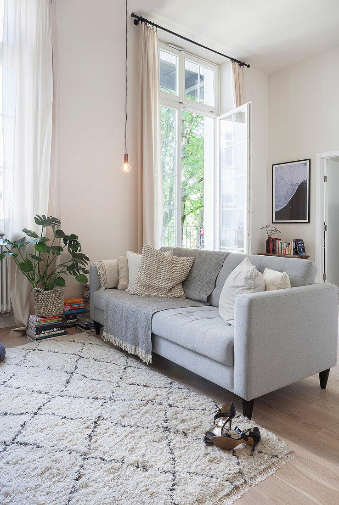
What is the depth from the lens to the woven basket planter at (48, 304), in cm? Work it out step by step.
Edges: (33, 302), (63, 302)
Actual size parallel to the image plane ≈ 27.3 cm
Size in the image = 63 − 33 = 30 px
Focal length ≈ 350 px
Depth = focal length × actual size ÷ size in the image = 350 × 27.3 ÷ 30 = 318.5 cm
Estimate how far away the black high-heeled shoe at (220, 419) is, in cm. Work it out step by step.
Edges: (231, 401), (209, 443)
Actual size parallel to the image plane ≈ 22.1 cm
Size in the image = √((231 − 209)² + (443 − 401)²) = 47 px
Depth = focal length × actual size ÷ size in the image = 350 × 22.1 ÷ 47 = 164.6 cm
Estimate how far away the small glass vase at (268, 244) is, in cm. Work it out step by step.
Edges: (268, 237), (267, 253)
Actual size parallel to the image plane ≈ 23.7 cm
Size in the image = √((268 − 267)² + (253 − 237)²) = 16 px
Depth = focal length × actual size ÷ size in the image = 350 × 23.7 ÷ 16 = 518.4 cm
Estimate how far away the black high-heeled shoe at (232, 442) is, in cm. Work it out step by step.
Edges: (212, 436), (256, 445)
Actual size parallel to the image plane ≈ 19.4 cm
Size in the image = √((256 − 212)² + (445 − 436)²) = 45 px
Depth = focal length × actual size ÷ size in the image = 350 × 19.4 ÷ 45 = 150.9 cm
